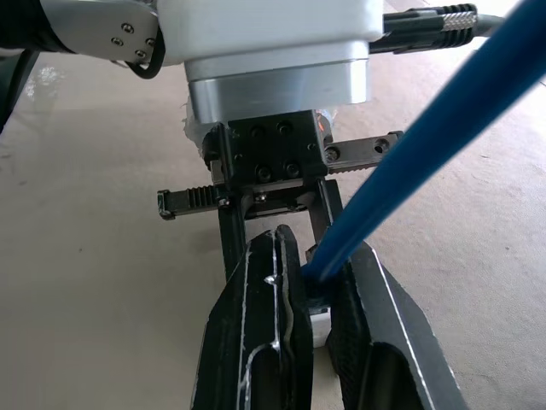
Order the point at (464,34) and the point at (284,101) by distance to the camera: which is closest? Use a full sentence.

Checking the point at (464,34) against the point at (284,101), the one with less depth is the point at (284,101).

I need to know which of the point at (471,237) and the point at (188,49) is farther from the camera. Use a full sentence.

Seen from the camera, of the point at (471,237) and the point at (188,49) the further one is the point at (471,237).

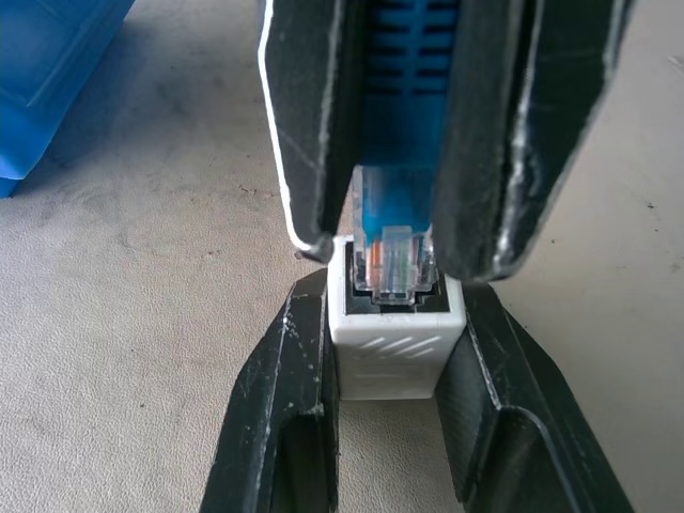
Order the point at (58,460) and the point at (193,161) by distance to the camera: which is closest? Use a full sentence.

Checking the point at (58,460) against the point at (193,161), the one with less depth is the point at (58,460).

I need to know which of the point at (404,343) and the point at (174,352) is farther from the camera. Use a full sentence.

Seen from the camera, of the point at (404,343) and the point at (174,352) the further one is the point at (174,352).

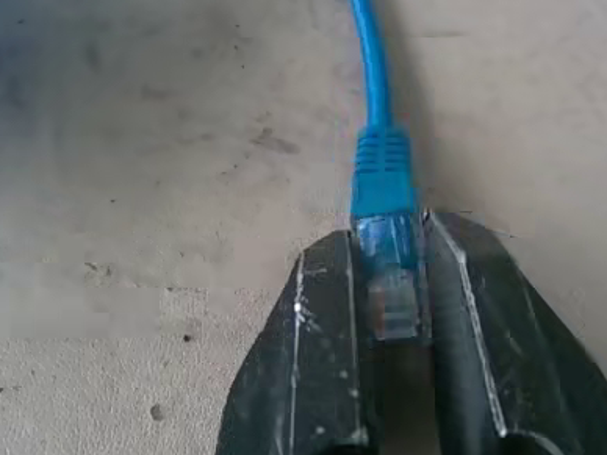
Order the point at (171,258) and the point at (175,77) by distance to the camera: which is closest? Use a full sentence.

Checking the point at (171,258) against the point at (175,77), the one with less depth is the point at (171,258).

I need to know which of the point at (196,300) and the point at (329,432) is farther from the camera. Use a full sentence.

Seen from the camera, of the point at (196,300) and the point at (329,432) the further one is the point at (196,300).

